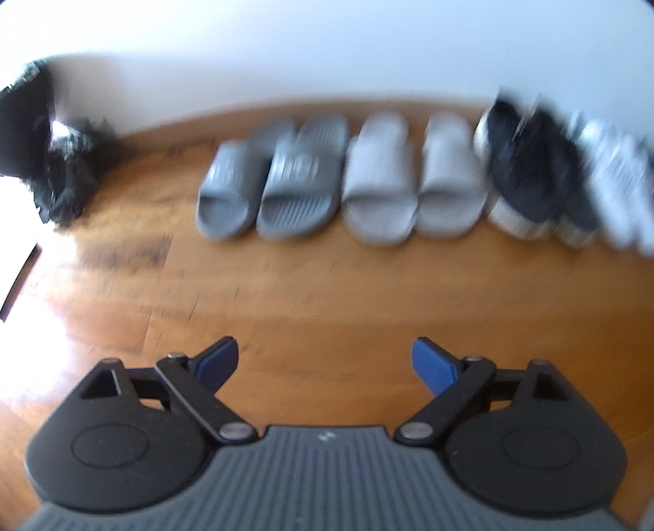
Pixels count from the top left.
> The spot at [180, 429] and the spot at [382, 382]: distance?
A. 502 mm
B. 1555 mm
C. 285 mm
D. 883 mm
C
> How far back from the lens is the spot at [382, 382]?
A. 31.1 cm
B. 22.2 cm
A
